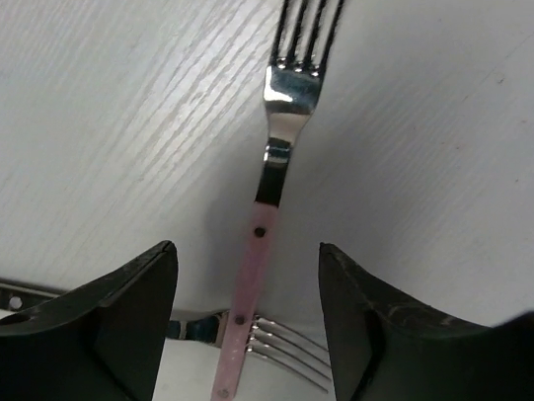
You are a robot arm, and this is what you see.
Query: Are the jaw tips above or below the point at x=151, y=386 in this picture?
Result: above
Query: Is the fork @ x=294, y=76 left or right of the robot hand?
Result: right
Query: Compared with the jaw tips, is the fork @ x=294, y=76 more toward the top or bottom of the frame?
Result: top
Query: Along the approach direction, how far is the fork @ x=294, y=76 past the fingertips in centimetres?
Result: 6.4 centimeters
